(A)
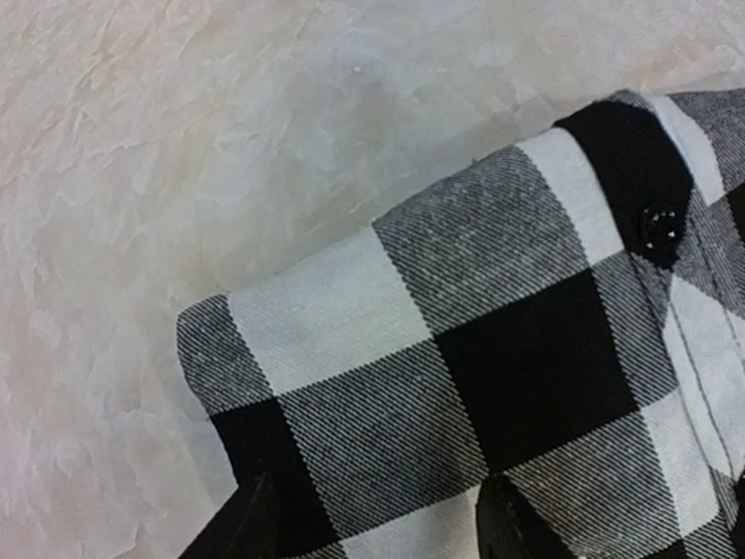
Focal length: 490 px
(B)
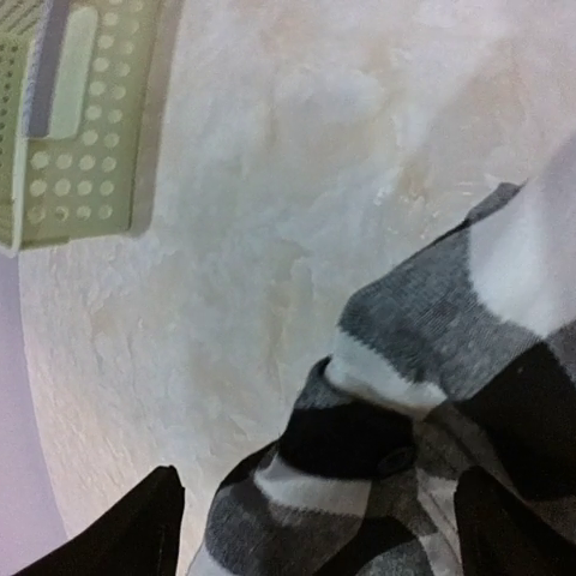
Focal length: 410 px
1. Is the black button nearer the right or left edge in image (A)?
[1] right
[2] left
1
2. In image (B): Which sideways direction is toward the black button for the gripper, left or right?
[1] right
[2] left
1
